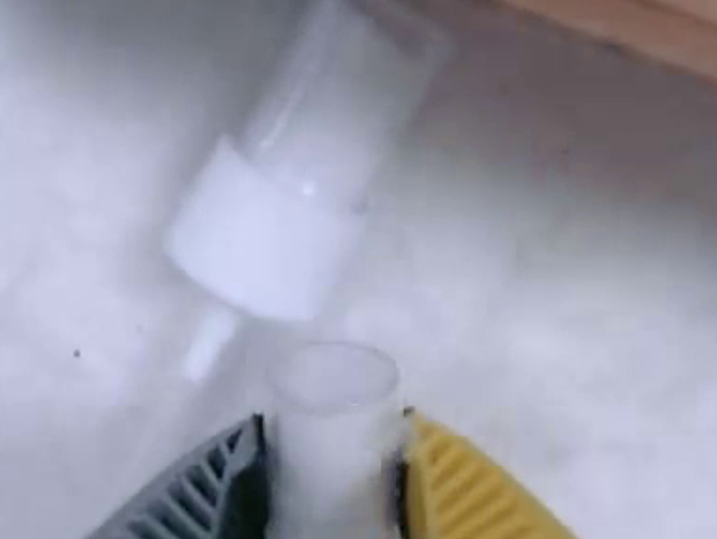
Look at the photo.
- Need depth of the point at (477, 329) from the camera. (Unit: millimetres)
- 135 millimetres
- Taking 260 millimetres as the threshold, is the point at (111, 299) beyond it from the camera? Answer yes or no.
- no
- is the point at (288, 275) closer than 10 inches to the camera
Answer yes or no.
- yes
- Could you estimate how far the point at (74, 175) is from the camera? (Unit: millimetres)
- 127 millimetres
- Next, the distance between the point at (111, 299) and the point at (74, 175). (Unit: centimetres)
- 2 centimetres
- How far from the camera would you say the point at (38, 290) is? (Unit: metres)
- 0.13 metres
